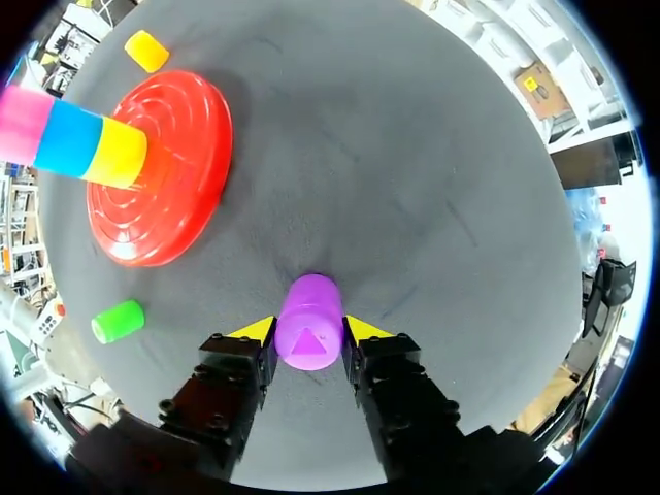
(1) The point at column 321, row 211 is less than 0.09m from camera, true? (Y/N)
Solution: N
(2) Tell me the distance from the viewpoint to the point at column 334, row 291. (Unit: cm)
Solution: 12.9cm
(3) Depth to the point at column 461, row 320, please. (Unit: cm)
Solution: 13.8cm
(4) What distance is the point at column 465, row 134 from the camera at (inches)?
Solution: 5.1in
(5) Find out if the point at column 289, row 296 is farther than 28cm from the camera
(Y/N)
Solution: N
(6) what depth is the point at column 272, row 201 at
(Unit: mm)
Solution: 138mm
